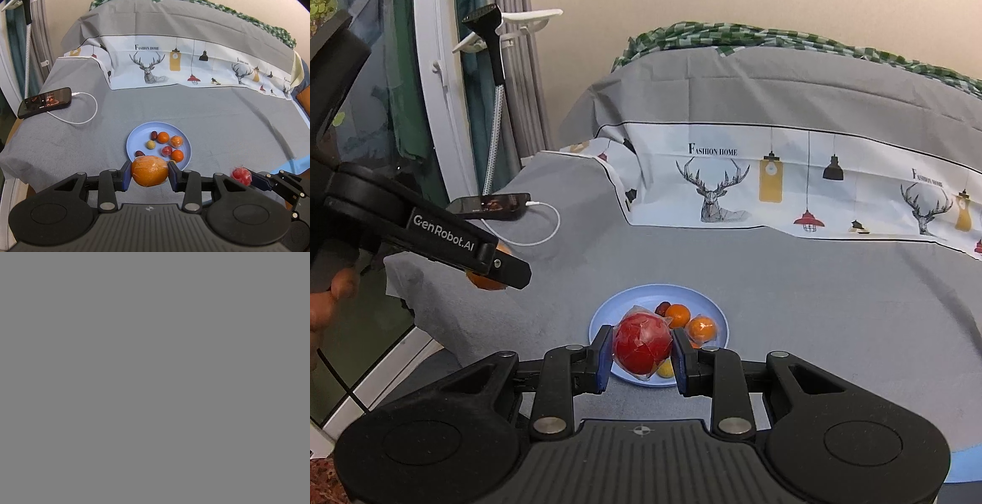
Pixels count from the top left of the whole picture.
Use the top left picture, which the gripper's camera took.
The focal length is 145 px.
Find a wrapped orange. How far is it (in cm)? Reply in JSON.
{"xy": [150, 170], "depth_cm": 12.3}
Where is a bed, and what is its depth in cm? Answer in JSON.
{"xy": [222, 116], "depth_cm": 57.0}
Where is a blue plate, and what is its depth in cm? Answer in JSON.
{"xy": [135, 133], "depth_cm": 45.4}
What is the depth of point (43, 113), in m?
0.279
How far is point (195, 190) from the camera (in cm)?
7.5
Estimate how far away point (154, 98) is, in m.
0.603
